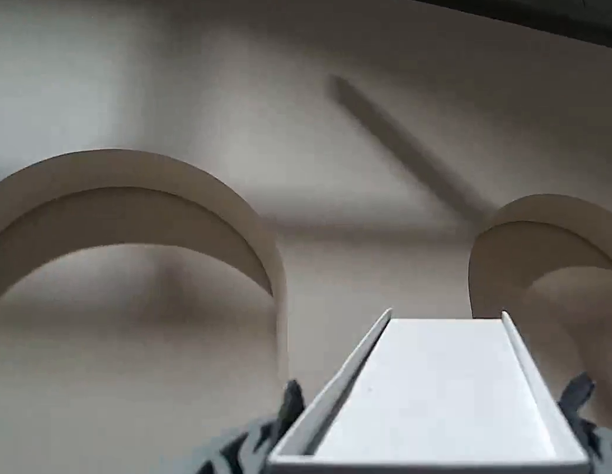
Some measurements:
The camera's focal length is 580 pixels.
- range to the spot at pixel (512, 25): 2.1 m.
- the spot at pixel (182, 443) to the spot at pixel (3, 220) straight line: 0.7 m.
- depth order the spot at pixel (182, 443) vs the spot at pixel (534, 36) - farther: The spot at pixel (534, 36).
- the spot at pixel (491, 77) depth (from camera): 1.9 m.
